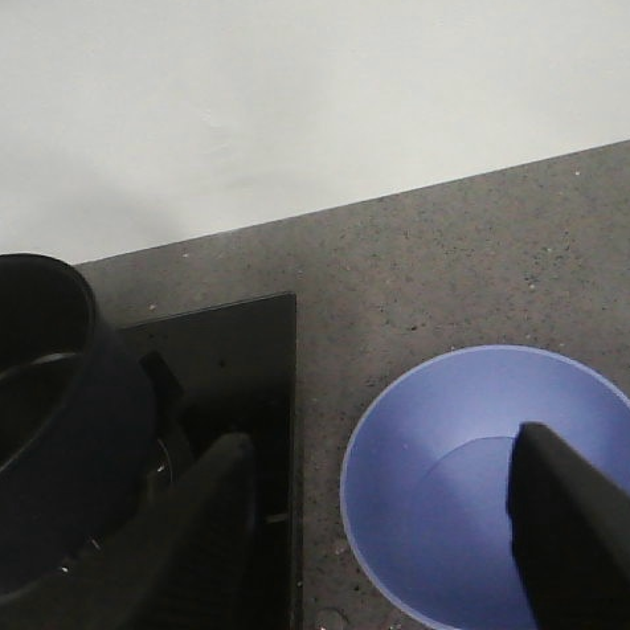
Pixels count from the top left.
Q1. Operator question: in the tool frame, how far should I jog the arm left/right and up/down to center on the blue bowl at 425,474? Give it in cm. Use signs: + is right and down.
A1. (+2.5, +15.3)

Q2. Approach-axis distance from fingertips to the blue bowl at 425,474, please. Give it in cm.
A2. 21.2

